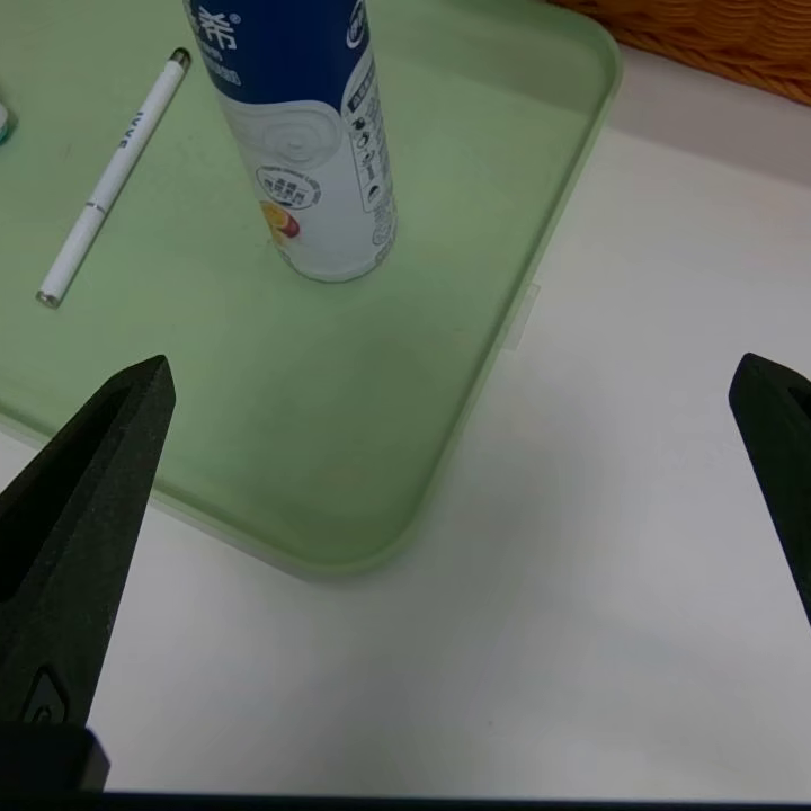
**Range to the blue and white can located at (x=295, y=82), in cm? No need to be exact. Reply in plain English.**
Looks like 20 cm.

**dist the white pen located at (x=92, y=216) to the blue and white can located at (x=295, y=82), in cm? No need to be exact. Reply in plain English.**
About 16 cm, straight-line.

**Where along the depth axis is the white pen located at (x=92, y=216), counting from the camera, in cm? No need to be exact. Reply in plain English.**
About 31 cm.

